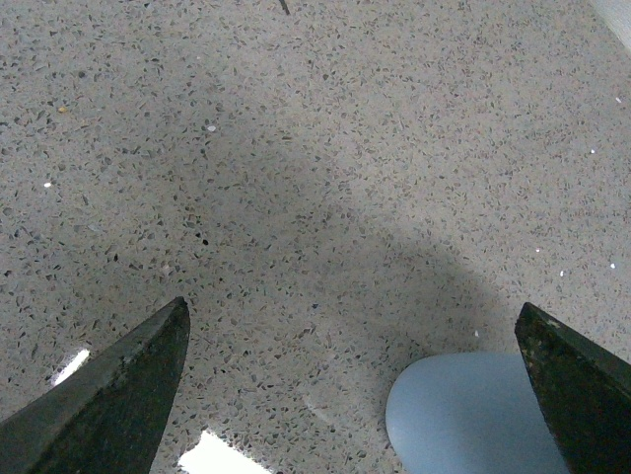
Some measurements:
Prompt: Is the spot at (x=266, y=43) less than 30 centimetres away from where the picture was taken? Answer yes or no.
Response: Yes

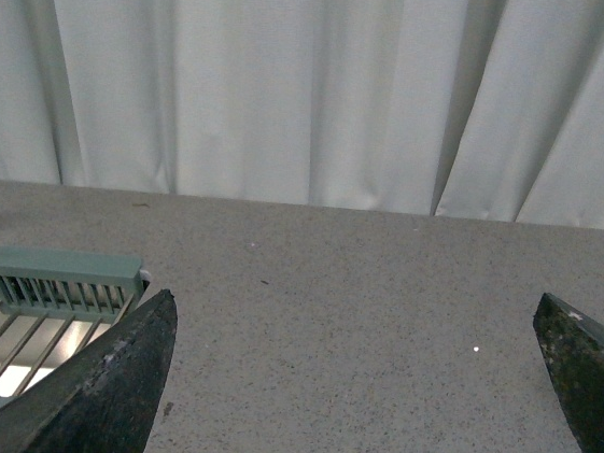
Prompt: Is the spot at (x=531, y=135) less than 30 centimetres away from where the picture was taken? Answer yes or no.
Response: No

